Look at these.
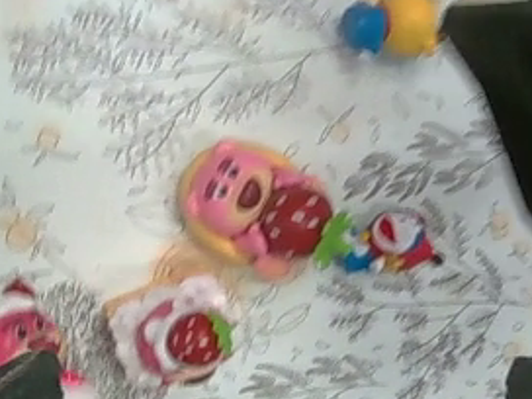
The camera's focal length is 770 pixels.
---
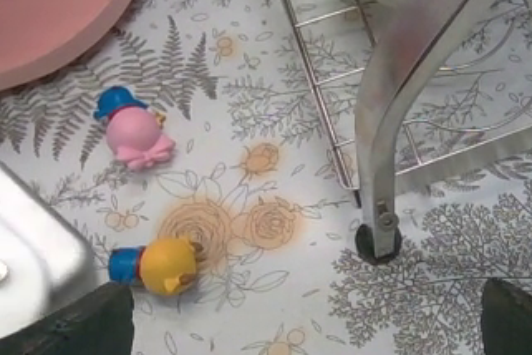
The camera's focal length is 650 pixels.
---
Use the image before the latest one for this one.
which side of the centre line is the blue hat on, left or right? right
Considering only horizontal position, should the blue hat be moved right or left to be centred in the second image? right
